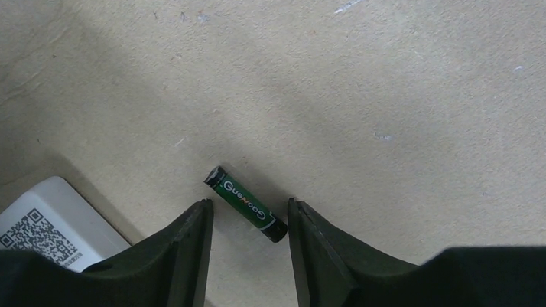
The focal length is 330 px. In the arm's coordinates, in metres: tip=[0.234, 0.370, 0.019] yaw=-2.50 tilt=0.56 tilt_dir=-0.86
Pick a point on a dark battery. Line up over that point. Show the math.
Dark battery: at (245, 204)
Where the gripper would land: (250, 198)
Gap right in the picture ≈ -0.001 m
Gap up in the picture ≈ -0.002 m
Picture right, in the arm's axes = (cos(yaw), sin(yaw)) = (cos(-2.50), sin(-2.50)) = (-0.801, -0.598)
Picture up, in the arm's axes = (-sin(yaw), cos(yaw)) = (0.598, -0.801)
Move = gap right × picture right + gap up × picture up = -0.001 × (-0.801, -0.598) + (-0.002) × (0.598, -0.801) = (0.000, 0.002) m
Target = tip + move = (0.234, 0.370) + (0.000, 0.002) = (0.234, 0.372) m
Length of the move = √(0.000² + 0.002²) = 0.002 m
Lined up already (within 0.02 m)? 0.002 < 0.02, so yes
